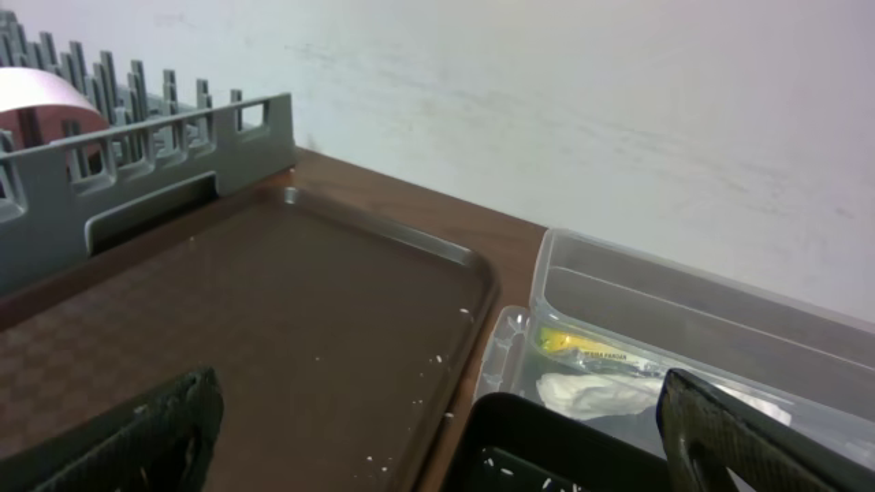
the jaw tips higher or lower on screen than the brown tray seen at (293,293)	lower
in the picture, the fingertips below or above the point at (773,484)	above
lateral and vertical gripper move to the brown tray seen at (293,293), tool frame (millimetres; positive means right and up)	[-122, -125]
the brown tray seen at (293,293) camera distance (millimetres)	380
